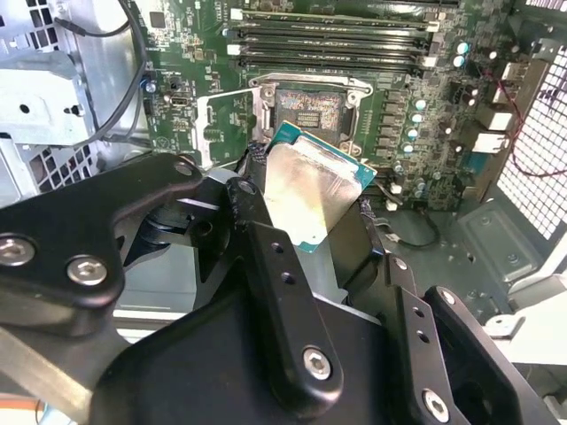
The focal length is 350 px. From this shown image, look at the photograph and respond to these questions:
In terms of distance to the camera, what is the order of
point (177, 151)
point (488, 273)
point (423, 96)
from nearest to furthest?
1. point (488, 273)
2. point (423, 96)
3. point (177, 151)

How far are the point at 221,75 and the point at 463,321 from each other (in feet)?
0.841

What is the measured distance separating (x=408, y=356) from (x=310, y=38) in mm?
253

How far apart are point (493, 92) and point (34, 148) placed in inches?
14.02

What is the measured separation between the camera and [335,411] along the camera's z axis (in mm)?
62

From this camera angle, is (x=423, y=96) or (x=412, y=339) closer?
(x=412, y=339)

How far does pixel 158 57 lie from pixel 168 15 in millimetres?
34

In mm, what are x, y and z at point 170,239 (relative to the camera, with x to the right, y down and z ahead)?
(-32, 8, 103)

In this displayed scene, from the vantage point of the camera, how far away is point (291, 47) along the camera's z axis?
27.2cm

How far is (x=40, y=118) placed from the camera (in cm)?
22.6

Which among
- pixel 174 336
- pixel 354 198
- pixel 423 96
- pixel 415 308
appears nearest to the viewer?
pixel 174 336

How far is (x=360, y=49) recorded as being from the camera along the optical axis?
0.893 feet

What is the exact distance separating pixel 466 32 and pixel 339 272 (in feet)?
0.775

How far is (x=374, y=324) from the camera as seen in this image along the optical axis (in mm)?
88

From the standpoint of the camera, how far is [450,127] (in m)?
0.299

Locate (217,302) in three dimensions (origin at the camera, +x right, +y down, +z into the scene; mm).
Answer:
(-13, 19, 74)

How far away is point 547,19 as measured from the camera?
0.735 feet

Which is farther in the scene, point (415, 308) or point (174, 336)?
point (415, 308)

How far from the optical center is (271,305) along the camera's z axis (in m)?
0.069

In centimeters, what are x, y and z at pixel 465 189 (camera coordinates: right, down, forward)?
(16.6, -2.0, 31.6)

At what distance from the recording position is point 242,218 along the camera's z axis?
0.095m

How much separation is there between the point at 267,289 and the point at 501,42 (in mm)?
298

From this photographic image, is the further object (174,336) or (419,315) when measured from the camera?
(419,315)
